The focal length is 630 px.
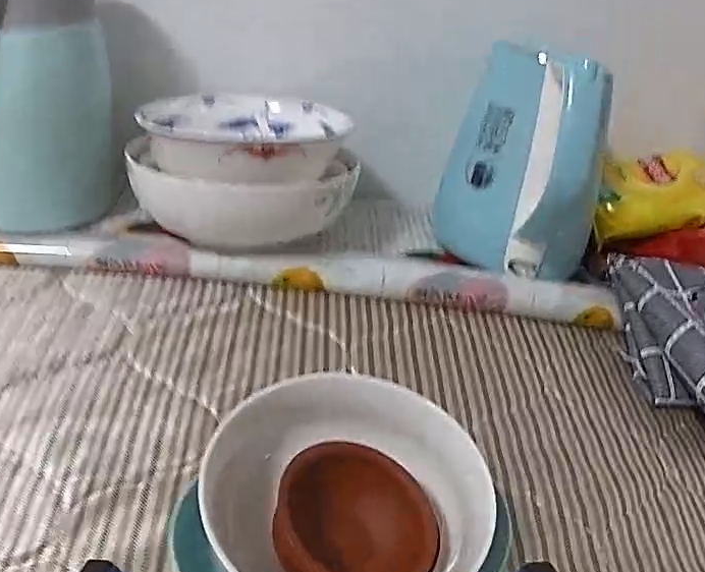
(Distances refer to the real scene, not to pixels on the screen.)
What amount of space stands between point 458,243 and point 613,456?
23.6 centimetres

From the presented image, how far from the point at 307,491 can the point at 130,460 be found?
0.444 feet

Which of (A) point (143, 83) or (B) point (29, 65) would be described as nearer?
(B) point (29, 65)

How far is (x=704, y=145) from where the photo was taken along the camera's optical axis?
652 millimetres

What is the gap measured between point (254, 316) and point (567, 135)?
0.870 feet

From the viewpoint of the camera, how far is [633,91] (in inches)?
24.33

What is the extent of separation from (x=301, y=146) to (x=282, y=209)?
0.050 metres

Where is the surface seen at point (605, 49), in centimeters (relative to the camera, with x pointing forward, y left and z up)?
(59.4, -26.5, 26.0)

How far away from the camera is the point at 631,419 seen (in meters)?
0.427

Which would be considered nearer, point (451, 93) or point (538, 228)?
point (538, 228)

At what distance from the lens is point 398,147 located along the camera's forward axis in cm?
64.3

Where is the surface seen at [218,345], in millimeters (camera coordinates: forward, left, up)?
(421, 92, -40)

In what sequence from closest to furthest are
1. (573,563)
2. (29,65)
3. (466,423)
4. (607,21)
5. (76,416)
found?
(573,563), (76,416), (466,423), (29,65), (607,21)

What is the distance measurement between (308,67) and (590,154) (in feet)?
0.952

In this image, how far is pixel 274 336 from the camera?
1.437 feet

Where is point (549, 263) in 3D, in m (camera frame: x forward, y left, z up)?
(0.530, -0.171, 0.024)

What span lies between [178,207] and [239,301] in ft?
0.281

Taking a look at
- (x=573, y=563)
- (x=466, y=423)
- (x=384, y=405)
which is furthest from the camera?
(x=466, y=423)

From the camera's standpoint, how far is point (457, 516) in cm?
25.5

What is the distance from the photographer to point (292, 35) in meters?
0.573

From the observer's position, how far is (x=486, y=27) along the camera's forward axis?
581mm

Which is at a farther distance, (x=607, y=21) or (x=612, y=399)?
(x=607, y=21)

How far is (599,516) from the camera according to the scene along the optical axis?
342mm
